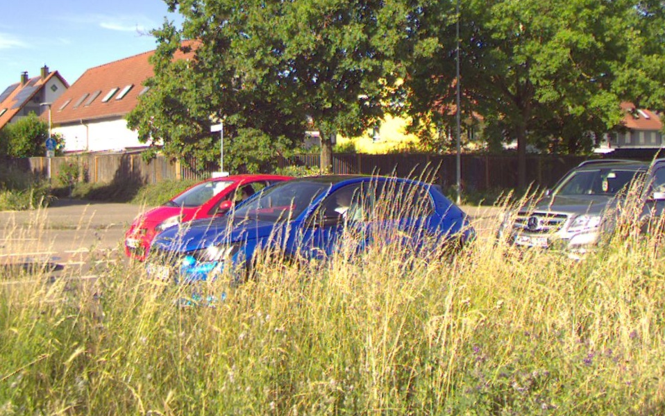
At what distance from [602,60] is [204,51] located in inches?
622

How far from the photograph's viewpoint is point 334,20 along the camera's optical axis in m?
21.9

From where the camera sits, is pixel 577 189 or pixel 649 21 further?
pixel 649 21

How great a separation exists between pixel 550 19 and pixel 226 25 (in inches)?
522

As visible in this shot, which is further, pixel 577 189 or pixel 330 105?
pixel 330 105

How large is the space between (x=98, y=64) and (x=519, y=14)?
45.5 metres

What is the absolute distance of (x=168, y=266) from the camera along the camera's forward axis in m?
6.62

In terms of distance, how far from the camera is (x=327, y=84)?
23.8 metres

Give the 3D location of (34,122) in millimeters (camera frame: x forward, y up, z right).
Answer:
(43506, 5490, -20144)

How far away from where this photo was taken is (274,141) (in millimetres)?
26827

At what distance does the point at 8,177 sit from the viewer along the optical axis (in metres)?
24.3

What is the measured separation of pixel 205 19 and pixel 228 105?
198 inches

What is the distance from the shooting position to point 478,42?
101 ft

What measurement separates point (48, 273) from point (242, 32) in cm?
1713

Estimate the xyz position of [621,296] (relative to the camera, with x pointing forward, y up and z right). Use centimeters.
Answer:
(480, -53, 180)

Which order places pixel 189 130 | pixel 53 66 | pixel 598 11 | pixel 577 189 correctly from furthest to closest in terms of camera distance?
pixel 53 66 → pixel 598 11 → pixel 189 130 → pixel 577 189

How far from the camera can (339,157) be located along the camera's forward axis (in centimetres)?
2855

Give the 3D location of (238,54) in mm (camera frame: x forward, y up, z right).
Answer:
(24029, 5272, -3372)

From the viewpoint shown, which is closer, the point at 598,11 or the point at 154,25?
the point at 154,25

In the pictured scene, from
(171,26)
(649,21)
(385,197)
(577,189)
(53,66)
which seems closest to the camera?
(385,197)

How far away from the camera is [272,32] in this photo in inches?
882

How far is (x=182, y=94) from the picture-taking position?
26.7 meters

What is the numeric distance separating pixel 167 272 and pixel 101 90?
51000mm
